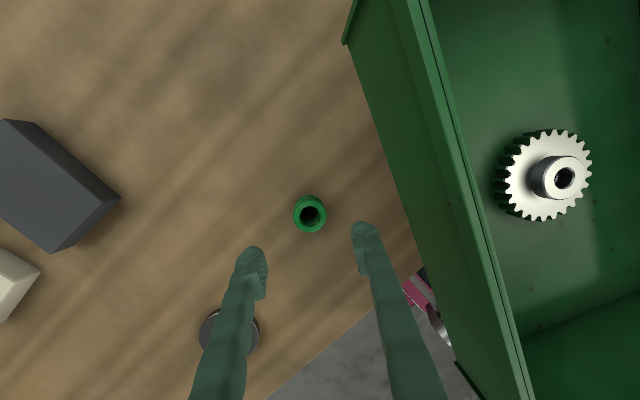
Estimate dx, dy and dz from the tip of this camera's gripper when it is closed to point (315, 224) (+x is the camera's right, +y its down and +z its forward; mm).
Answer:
(3, -8, 97)

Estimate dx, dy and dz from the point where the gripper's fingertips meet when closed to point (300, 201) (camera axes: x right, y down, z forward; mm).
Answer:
(-15, -35, 100)

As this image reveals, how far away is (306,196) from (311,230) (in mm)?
47

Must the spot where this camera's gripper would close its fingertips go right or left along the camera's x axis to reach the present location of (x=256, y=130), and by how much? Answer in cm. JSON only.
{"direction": "left", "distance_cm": 6.9}

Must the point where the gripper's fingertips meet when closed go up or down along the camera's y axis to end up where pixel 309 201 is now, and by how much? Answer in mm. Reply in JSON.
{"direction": "up", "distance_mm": 35}

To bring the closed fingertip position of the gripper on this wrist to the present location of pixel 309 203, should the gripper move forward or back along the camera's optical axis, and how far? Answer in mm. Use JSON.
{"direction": "forward", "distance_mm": 88}

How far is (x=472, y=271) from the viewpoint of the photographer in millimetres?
126

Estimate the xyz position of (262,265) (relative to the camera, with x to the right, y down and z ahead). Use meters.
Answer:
(-0.040, 0.045, 0.158)

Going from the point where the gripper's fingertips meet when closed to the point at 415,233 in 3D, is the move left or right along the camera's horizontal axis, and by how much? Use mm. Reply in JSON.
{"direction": "right", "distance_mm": 95}

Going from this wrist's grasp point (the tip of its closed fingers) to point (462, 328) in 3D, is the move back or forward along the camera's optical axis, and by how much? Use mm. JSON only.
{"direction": "forward", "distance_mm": 21}

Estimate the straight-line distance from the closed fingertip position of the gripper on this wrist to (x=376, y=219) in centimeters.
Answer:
16.1

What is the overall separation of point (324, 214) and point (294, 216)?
3.4 cm

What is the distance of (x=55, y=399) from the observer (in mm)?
323

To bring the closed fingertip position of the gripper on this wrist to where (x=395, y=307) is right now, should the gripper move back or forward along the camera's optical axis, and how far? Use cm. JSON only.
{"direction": "back", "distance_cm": 8.8}

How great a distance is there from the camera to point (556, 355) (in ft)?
0.711

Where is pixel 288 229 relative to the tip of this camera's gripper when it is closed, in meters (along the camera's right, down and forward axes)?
(-0.034, 0.002, 0.131)

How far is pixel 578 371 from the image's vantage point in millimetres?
200

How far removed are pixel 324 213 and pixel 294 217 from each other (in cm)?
3.5

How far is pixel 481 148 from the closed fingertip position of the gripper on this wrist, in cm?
17.5

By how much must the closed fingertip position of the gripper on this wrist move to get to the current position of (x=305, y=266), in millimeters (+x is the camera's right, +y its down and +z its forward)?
(-12, 54, 143)
